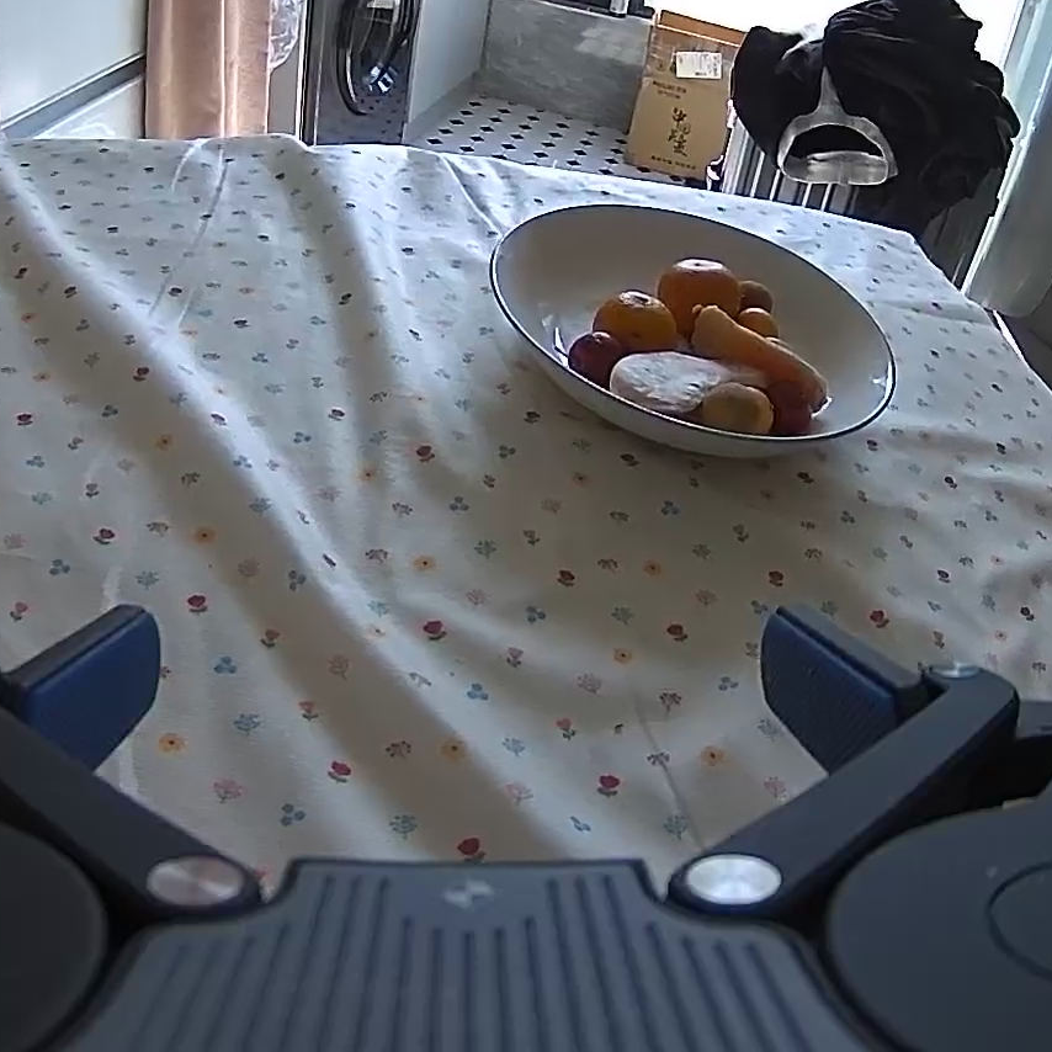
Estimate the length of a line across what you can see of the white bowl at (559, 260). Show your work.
Physical span ≈ 20.4 cm
Edges: (491, 266), (888, 399)
Span in the image = √((888 − 491)² + (399 − 266)²) = 419 px
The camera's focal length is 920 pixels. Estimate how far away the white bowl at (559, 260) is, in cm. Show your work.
Depth = focal length × physical span / span in the image = 920 × 20.4 / 419 = 44.8 cm
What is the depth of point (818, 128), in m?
1.26
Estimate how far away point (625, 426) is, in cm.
38.8
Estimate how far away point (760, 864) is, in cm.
6.1
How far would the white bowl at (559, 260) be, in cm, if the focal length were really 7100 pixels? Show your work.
Depth = focal length × physical span / span in the image = 7100 × 20.4 / 419 = 345.7 cm
